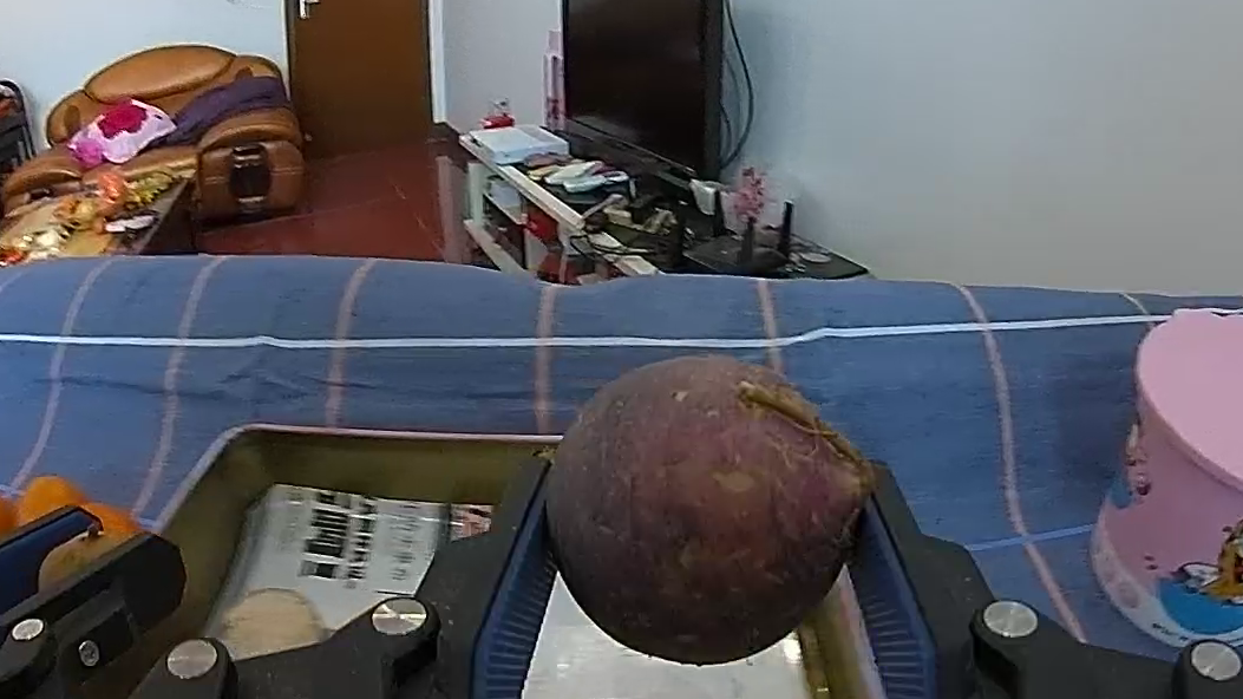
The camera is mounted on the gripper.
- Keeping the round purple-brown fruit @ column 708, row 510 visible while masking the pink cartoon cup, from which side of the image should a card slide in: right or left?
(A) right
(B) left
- A
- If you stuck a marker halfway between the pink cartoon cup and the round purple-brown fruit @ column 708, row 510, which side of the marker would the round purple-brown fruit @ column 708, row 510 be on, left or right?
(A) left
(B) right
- A
